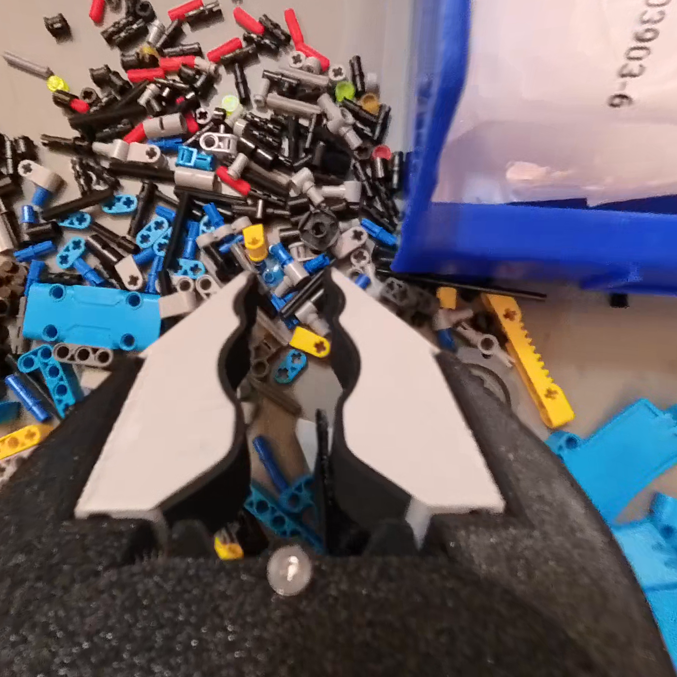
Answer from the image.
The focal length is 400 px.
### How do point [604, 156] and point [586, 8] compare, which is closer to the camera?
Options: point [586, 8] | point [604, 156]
point [586, 8]

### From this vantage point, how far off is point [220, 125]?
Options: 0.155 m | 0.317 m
0.155 m

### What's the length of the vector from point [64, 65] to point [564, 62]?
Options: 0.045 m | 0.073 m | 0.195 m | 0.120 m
0.195 m

